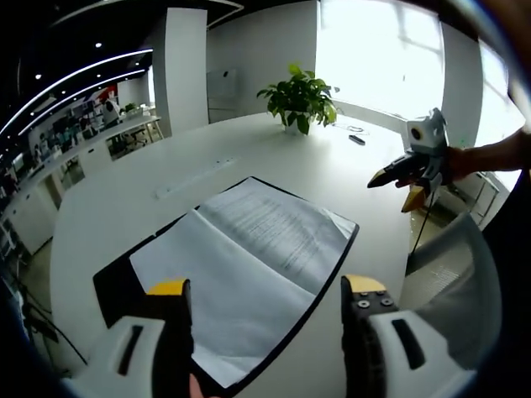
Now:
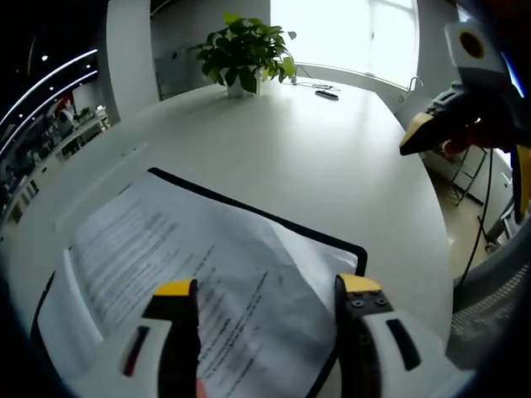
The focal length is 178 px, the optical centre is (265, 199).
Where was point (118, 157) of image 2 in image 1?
[214, 162]
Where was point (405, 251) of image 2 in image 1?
[379, 231]
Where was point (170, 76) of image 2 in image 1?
[219, 92]
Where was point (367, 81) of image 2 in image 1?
[394, 122]
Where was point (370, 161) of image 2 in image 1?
[372, 191]
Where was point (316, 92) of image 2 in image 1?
[349, 136]
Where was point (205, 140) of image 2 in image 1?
[281, 166]
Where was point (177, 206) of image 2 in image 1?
[278, 197]
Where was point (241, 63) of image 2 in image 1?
[299, 109]
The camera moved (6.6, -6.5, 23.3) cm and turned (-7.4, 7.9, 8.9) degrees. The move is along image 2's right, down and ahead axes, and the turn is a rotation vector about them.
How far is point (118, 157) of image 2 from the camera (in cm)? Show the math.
In image 1: (214, 162)
Lens distortion: too large to triangulate
Depth ~ 30.1 cm
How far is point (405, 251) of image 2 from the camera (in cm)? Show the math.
In image 1: (379, 231)
Lens distortion: too large to triangulate
Depth ~ 13.6 cm
